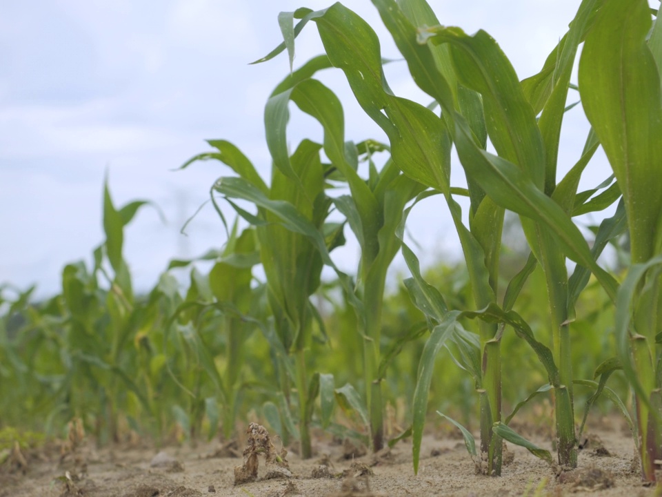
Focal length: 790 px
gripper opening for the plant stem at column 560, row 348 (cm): 2.0
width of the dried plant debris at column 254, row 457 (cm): 6.4
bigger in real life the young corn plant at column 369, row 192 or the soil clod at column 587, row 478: young corn plant
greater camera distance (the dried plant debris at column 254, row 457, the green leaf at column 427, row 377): dried plant debris
